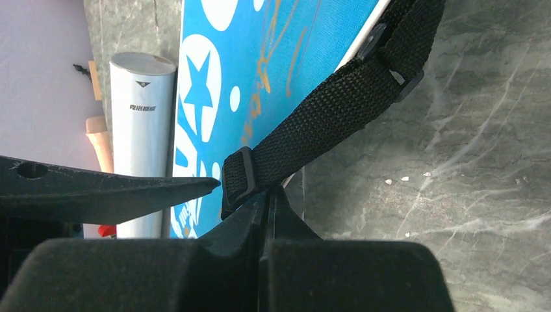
> Which one is deeper in the image, pixel (497, 193) or pixel (312, 108)?
pixel (497, 193)
> How far into the scene is pixel (123, 179), counting from the camera (meters)? Number only.
0.130
> I'd like the distance from the camera to pixel (499, 288). Use meters. Number only.
0.149
> Which one is closer up, pixel (49, 70) or pixel (136, 232)?
pixel (136, 232)
> What's the range from the camera to pixel (26, 65) (meters)? Number only.
0.498
> Please estimate how far pixel (497, 193) lies from pixel (136, 232). Use meters. Number only.
0.445
